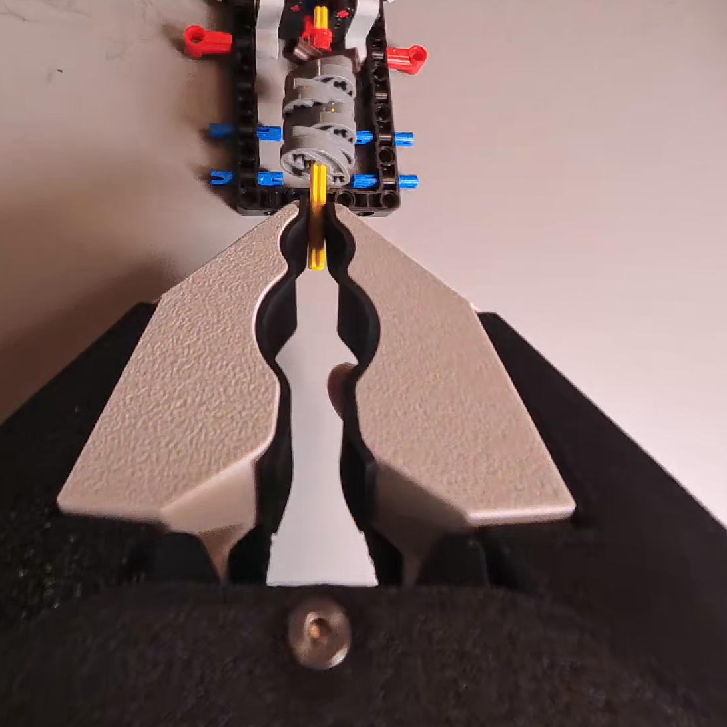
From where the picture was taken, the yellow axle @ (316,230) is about 13.1 cm away.
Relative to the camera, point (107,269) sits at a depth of 15.7 cm.
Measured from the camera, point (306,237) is 13.0 cm away.
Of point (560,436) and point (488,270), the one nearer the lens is point (560,436).
